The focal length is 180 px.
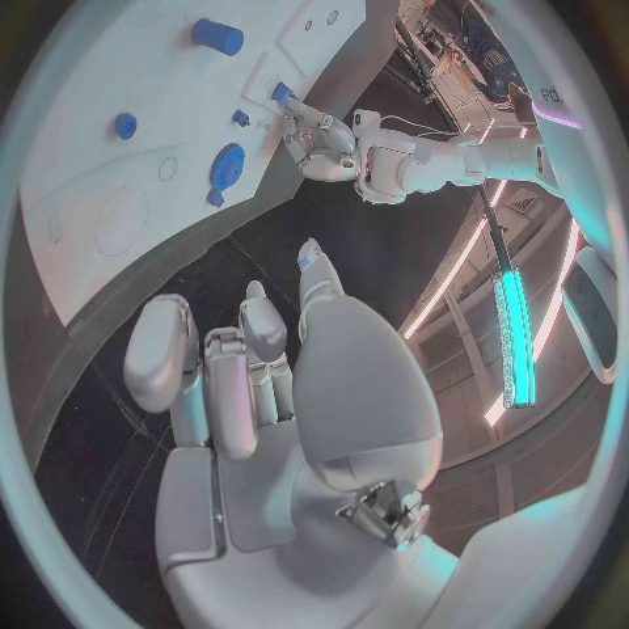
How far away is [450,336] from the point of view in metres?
2.197

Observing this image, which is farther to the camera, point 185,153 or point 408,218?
point 408,218

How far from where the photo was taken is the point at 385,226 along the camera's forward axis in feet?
3.046

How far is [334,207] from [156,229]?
2.876 feet

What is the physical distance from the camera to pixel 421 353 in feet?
8.544

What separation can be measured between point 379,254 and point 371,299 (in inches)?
9.81

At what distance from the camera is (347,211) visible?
0.890 m

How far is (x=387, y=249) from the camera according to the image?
38.89 inches

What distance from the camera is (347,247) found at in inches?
38.49

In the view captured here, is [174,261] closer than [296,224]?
Yes

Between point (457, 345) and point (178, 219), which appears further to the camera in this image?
point (457, 345)

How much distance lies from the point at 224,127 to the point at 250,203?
0.861ft

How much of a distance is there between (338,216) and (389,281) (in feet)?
1.567

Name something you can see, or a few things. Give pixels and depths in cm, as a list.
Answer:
- blue gear (226, 167): 19.7 cm

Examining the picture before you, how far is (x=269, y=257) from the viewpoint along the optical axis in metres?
1.016

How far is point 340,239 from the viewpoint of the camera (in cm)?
96.0

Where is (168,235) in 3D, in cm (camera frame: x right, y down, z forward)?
(-19.5, -8.7, 19.1)

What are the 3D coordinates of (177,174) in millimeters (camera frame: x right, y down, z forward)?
(-149, -126, 144)
